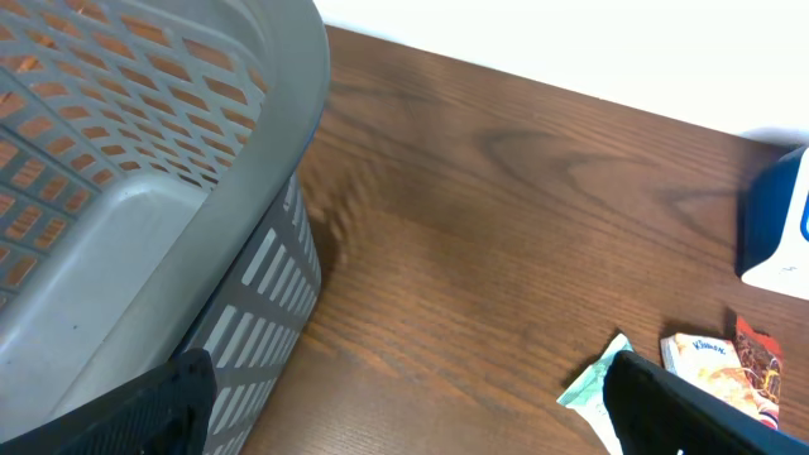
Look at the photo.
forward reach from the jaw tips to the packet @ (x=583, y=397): 6.8 in
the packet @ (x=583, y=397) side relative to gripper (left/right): Right
